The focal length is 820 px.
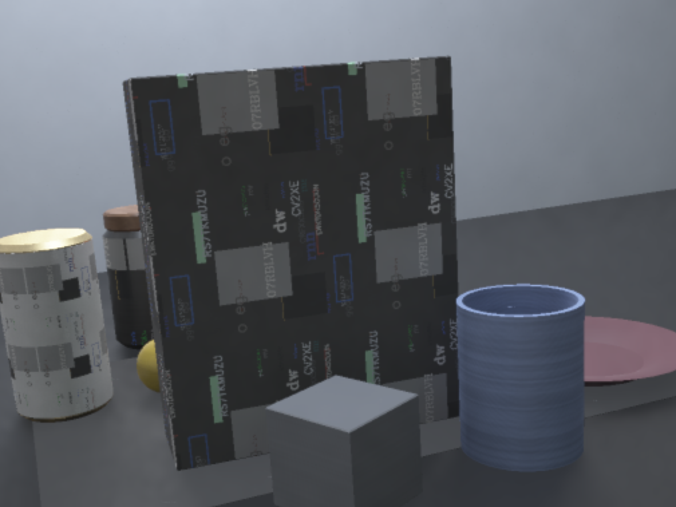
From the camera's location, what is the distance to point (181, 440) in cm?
45.3

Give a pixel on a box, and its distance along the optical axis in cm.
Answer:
(295, 240), 45.5 cm

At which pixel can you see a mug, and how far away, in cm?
(521, 376), 42.3 cm

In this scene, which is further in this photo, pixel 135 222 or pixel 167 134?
pixel 135 222

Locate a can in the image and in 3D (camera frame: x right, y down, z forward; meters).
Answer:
[52,324], at (-0.185, 0.046, 0.523)

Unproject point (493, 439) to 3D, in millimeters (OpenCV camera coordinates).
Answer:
(83, 99, 437)

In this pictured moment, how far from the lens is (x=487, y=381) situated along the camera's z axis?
0.432 metres

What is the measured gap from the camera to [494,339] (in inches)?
16.71

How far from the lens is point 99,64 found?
3.293ft

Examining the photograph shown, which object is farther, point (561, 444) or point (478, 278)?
point (478, 278)

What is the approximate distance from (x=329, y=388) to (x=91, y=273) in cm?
21.0

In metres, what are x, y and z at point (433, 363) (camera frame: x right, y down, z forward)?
(0.057, 0.066, 0.496)

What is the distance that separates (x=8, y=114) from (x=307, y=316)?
66.0 cm

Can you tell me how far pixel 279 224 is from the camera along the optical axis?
451 mm

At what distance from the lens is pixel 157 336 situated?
0.465 m

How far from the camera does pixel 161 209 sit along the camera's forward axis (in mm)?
429

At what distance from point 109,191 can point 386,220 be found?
64.6cm

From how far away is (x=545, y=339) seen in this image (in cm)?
41.9

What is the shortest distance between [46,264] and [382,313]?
217mm

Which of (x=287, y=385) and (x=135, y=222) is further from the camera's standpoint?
(x=135, y=222)
